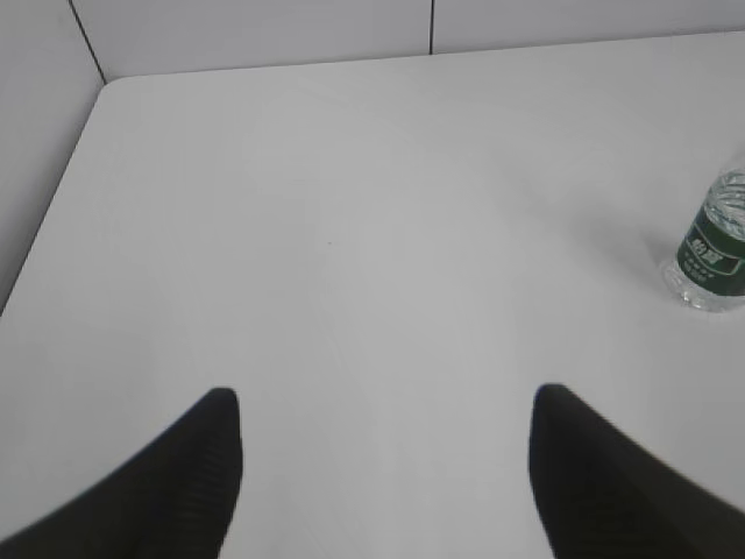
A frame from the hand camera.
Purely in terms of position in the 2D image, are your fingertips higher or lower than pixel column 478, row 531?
In the 2D image, the fingertips appear higher than pixel column 478, row 531.

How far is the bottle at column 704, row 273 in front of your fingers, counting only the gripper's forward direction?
Looks like 28 cm.

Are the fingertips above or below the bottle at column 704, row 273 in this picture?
The fingertips appear below the bottle at column 704, row 273 in the picture.

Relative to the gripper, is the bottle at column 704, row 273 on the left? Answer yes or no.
no

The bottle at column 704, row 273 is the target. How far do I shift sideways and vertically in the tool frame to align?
The gripper should go 23 cm to the right and 8 cm down.

